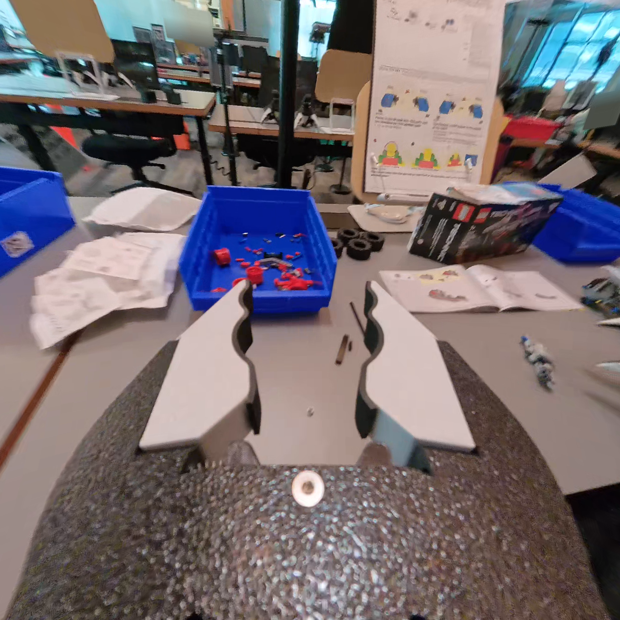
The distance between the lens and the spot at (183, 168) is 2.999 metres.
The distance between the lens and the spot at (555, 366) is 0.399 metres.
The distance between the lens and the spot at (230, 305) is 0.110 metres.
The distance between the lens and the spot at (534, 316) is 0.485 metres.
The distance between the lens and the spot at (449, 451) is 0.060 metres.
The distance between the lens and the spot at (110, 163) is 2.855 metres.
